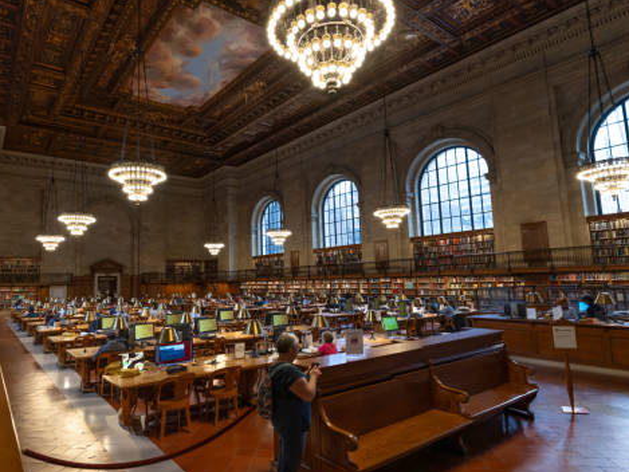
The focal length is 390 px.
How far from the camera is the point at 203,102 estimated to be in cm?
1643

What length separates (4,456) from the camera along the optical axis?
110 cm

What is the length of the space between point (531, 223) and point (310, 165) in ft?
37.7

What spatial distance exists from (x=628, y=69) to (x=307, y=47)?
9805 millimetres

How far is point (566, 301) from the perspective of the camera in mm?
8905

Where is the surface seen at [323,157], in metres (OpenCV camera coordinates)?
(0.48, -3.97, 19.94)

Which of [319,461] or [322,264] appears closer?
[319,461]

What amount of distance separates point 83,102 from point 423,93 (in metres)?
13.5

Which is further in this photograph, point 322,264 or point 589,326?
point 322,264

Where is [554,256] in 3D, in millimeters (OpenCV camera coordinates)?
(7037, 610, 11540)

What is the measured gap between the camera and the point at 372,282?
16237 mm

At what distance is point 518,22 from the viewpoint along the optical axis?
11.6m

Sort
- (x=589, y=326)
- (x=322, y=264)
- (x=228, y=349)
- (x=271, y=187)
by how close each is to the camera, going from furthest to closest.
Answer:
(x=271, y=187), (x=322, y=264), (x=228, y=349), (x=589, y=326)

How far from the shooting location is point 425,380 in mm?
3804

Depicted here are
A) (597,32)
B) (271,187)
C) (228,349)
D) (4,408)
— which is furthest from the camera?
(271,187)

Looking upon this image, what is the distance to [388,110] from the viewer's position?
1674 centimetres

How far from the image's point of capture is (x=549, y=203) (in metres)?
11.9

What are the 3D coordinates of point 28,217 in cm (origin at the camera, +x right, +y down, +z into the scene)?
(-1556, -98, 2143)

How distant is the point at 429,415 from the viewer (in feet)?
12.0

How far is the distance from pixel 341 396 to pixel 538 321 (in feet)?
19.2

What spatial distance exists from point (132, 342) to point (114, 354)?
2.07 feet

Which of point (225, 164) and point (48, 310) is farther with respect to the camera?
point (225, 164)

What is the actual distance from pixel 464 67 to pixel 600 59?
4.27 m
